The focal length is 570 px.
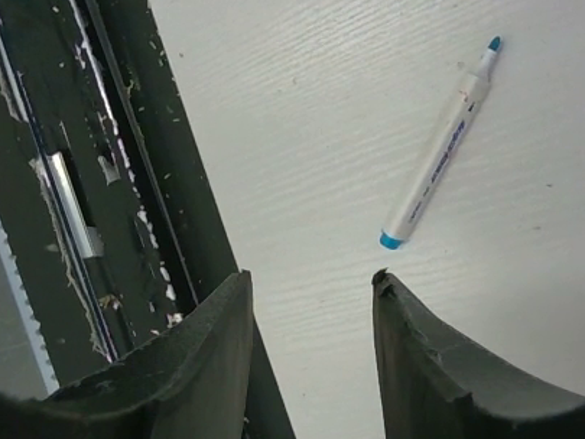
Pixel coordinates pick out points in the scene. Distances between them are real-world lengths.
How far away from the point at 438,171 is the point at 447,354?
18.8cm

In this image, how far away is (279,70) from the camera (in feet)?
0.98

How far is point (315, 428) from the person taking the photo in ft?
1.05

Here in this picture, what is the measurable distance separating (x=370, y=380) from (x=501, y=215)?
11.3 centimetres

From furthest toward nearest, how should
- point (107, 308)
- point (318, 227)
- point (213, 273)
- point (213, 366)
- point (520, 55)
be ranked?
1. point (107, 308)
2. point (213, 273)
3. point (318, 227)
4. point (520, 55)
5. point (213, 366)

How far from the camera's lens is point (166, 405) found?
6.7 centimetres

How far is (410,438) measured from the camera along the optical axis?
89mm

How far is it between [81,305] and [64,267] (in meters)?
0.03

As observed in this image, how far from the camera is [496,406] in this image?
63 millimetres

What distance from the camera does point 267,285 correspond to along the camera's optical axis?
31.9 cm

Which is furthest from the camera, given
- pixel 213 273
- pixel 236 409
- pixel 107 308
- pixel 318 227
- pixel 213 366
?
pixel 107 308

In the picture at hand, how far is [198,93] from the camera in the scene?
1.050ft

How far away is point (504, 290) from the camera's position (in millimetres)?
268

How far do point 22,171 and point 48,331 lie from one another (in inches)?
4.24

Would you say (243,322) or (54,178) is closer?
(243,322)

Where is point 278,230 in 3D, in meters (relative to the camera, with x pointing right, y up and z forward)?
(-0.008, -0.006, 0.312)

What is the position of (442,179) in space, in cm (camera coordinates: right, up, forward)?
(7.4, 1.9, 27.3)

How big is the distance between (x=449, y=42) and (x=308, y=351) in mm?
179

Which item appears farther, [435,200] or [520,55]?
[435,200]

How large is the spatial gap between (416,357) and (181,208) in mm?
275

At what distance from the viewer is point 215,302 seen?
0.12 m

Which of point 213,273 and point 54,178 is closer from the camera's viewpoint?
point 213,273

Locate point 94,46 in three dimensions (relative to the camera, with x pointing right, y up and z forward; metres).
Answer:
(-0.119, 0.104, 0.344)
